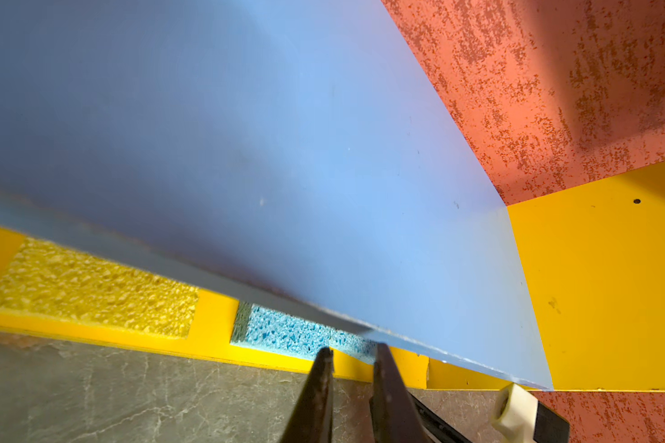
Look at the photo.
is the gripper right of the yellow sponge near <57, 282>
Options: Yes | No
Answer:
Yes
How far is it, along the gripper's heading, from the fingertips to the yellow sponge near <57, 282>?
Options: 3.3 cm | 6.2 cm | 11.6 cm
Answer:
3.3 cm
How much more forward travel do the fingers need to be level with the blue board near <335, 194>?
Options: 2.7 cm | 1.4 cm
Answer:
2.7 cm
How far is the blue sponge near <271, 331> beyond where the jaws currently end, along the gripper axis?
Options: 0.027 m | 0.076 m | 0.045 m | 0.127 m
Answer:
0.076 m
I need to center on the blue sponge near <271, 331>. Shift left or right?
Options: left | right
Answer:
left
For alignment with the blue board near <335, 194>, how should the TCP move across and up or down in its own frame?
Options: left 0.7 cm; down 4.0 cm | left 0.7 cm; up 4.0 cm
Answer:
left 0.7 cm; up 4.0 cm
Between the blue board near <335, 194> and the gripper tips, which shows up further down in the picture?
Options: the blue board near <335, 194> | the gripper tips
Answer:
the gripper tips
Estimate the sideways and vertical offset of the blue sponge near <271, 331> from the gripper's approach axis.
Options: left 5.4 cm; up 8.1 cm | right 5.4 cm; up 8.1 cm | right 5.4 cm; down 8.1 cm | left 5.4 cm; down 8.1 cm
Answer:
left 5.4 cm; down 8.1 cm
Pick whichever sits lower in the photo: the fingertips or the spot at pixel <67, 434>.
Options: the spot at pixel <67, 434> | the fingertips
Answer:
the spot at pixel <67, 434>
